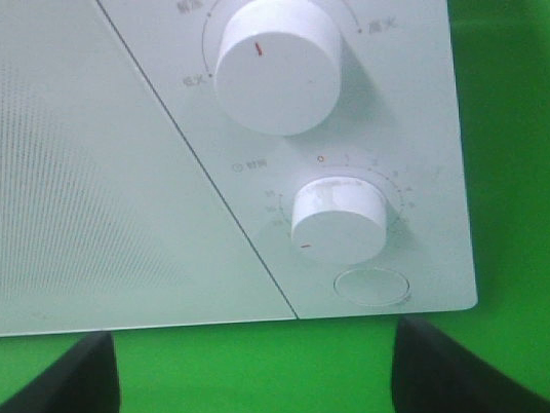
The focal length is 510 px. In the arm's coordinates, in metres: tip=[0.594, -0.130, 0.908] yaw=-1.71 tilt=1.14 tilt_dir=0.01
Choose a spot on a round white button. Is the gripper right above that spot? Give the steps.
Round white button: pixel (277, 71)
Going straight down, the gripper lands: below the image
Offset right in the image ≈ 0.019 m
Offset up in the image ≈ 0.070 m
Image right, in the arm's axes = (cos(yaw), sin(yaw)) = (cos(-1.71), sin(-1.71)) = (-0.139, -0.990)
Image up, in the arm's axes = (-sin(yaw), cos(yaw)) = (0.990, -0.139)
Move = offset right × image right + offset up × image up = 0.019 × (-0.139, -0.990) + 0.070 × (0.990, -0.139) = (0.067, -0.029) m
Target = tip + move = (0.594, -0.130) + (0.067, -0.029) = (0.661, -0.159) m
Distance to move = √(0.067² + (-0.029)²) = 0.073 m
Lined up (within 0.02 m)? 0.073 ≥ 0.02, so no
